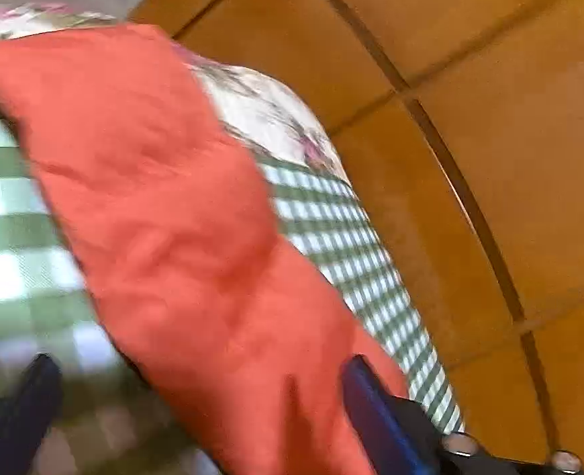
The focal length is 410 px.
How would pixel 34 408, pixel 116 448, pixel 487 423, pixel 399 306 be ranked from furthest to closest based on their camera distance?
pixel 487 423
pixel 399 306
pixel 116 448
pixel 34 408

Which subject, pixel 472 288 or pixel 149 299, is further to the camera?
pixel 472 288

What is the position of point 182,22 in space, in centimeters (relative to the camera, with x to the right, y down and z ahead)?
(-21.3, -46.7, 78.9)

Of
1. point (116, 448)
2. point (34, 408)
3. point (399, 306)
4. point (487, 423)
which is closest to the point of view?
point (34, 408)

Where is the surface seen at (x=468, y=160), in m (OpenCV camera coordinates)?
(0.271, -0.115, 0.584)

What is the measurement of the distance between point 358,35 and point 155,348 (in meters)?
0.653

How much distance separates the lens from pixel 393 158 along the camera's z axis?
2.086ft

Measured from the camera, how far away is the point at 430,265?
2.038ft

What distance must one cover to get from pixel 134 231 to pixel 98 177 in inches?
0.97

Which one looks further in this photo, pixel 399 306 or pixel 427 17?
pixel 427 17

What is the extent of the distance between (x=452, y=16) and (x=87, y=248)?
65.7 cm

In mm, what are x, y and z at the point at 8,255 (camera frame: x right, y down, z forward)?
(-87, 5, 106)

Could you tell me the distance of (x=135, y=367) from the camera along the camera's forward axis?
0.129 meters

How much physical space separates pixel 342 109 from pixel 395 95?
0.303 feet

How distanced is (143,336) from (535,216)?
590mm

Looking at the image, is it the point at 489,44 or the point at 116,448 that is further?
the point at 489,44

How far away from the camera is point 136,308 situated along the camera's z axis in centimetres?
12.8

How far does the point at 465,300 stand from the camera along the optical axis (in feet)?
1.963

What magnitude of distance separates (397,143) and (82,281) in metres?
0.581

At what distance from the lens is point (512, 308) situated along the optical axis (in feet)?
1.850

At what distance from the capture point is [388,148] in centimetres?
63.7

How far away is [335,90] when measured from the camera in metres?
0.664

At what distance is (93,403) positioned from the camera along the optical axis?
108 mm
